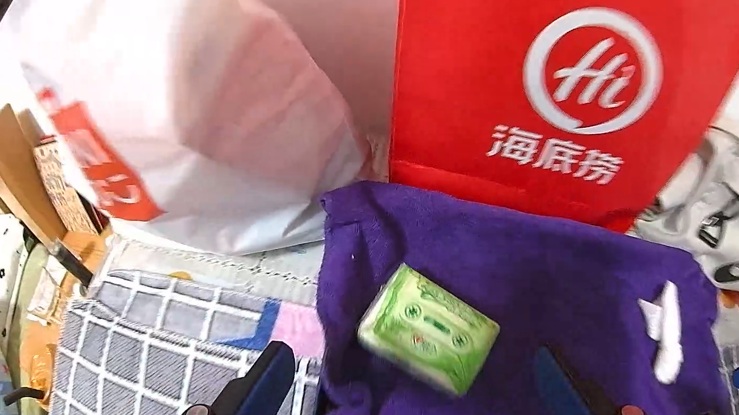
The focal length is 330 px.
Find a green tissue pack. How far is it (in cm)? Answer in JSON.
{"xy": [428, 334], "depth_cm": 18.4}
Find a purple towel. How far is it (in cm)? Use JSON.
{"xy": [526, 271], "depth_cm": 24.7}
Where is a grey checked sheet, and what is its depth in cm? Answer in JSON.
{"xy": [144, 334], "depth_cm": 17.8}
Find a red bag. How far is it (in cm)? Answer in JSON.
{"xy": [553, 21], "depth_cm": 12.2}
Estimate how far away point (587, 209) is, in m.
0.23
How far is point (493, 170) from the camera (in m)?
0.22
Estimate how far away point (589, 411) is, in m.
0.07
